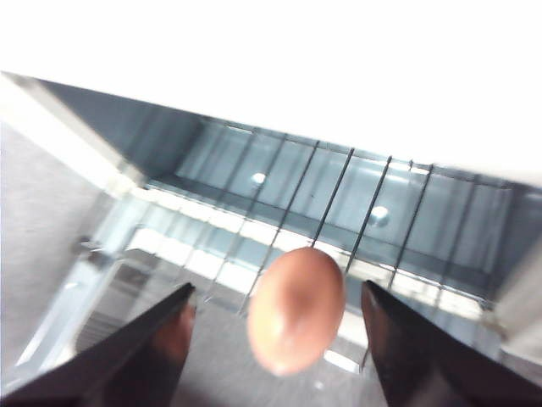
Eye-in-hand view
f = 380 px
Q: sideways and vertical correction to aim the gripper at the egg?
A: Jog 7 mm to the right and 27 mm down.
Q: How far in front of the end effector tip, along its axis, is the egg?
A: Something like 29 mm.
